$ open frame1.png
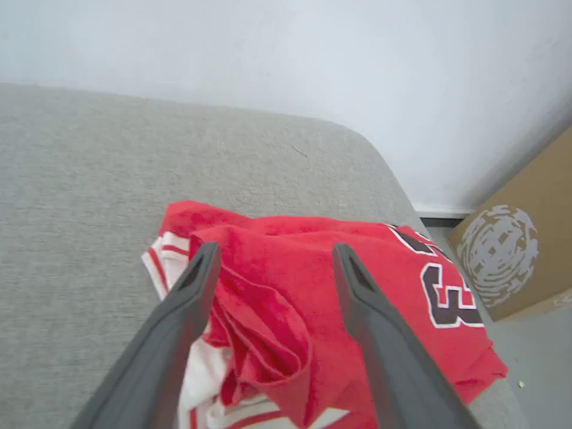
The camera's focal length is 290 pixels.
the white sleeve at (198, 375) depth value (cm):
14
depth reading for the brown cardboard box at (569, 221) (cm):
52
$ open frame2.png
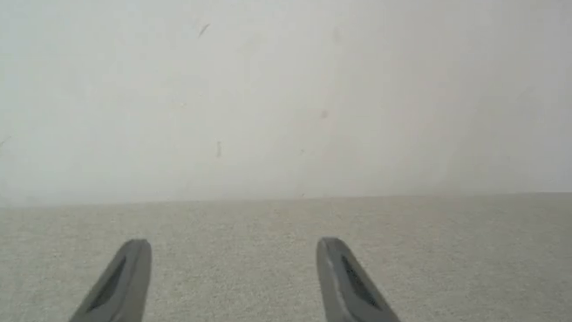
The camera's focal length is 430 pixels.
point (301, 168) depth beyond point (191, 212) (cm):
21
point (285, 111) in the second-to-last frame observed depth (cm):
47
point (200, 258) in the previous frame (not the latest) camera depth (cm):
9
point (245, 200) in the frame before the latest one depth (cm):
24
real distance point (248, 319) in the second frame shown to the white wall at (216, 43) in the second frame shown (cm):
29
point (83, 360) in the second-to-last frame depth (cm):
14
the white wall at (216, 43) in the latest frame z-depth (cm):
43
